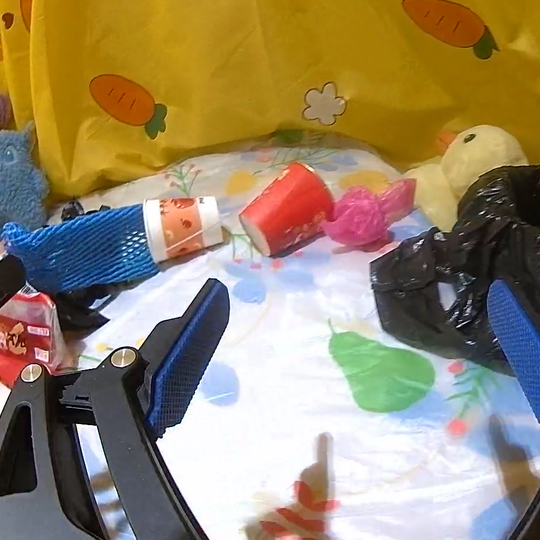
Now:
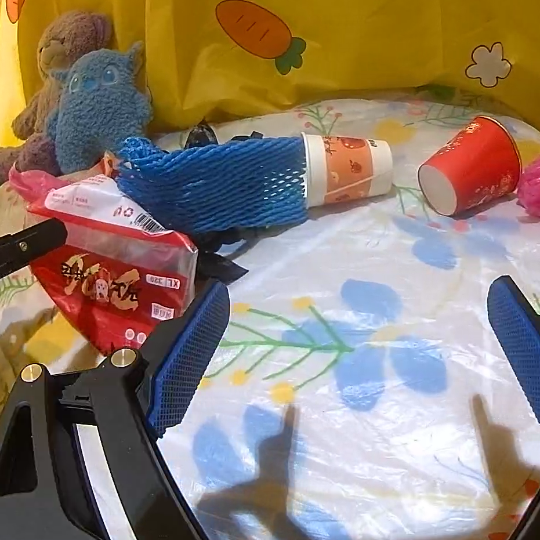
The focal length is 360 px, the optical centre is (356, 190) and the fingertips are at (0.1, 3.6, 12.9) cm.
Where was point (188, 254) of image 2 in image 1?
[50, 310]
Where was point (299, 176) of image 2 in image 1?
[144, 236]
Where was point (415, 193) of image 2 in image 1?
[246, 238]
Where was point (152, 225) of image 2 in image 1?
[27, 289]
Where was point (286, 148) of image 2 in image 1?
[127, 215]
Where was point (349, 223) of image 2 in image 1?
[188, 272]
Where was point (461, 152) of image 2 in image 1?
[270, 199]
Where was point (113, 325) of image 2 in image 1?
[13, 366]
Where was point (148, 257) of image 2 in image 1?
[27, 313]
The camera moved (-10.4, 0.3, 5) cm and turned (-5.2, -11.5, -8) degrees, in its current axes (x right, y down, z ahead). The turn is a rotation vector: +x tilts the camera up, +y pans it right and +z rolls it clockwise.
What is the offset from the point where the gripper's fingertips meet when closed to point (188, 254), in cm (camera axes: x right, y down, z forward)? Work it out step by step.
Same point in image 1: (50, 310)
Lens distortion: too large to triangulate
Estimated depth ≈ 20.1 cm
Right of the camera ≈ -10.3 cm
Down from the camera ≈ 3.9 cm
Offset = (right, down, depth) − fingertips = (-10.3, 3.9, 20.1) − (0.1, 3.6, 12.9) = (-10.4, 0.3, 7.2) cm
Is that point where the fingertips would close? no
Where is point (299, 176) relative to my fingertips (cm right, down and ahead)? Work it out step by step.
Same point in image 1: (144, 236)
Lens distortion: too large to triangulate
Estimated depth ≈ 31.3 cm
Right of the camera ≈ -5.1 cm
Down from the camera ≈ -1.3 cm
Offset = (right, down, depth) − fingertips = (-5.1, -1.3, 31.3) − (0.1, 3.6, 12.9) = (-5.2, -4.9, 18.4) cm
Is that point where the fingertips would close? no
